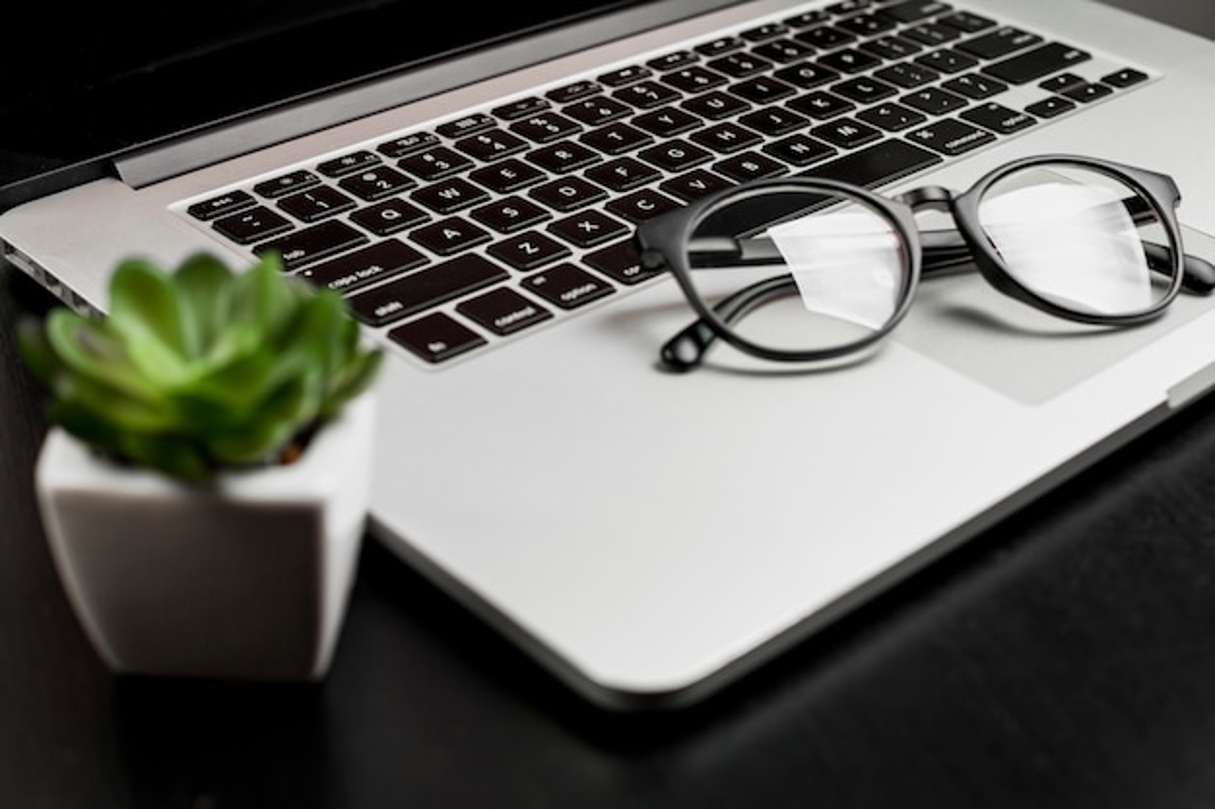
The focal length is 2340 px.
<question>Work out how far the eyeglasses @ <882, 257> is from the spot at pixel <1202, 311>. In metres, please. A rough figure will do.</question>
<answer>Roughly 0.08 m</answer>
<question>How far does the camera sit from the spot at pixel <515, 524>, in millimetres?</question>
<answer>Roughly 508 mm</answer>
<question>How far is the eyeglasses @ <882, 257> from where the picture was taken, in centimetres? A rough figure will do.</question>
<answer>Roughly 58 cm</answer>
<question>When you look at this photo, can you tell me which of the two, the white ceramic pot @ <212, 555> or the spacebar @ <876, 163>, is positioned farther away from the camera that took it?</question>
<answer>The spacebar</answer>
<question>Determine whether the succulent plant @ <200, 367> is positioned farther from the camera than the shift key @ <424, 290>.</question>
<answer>No</answer>
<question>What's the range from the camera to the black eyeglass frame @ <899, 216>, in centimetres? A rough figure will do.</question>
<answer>Roughly 58 cm</answer>
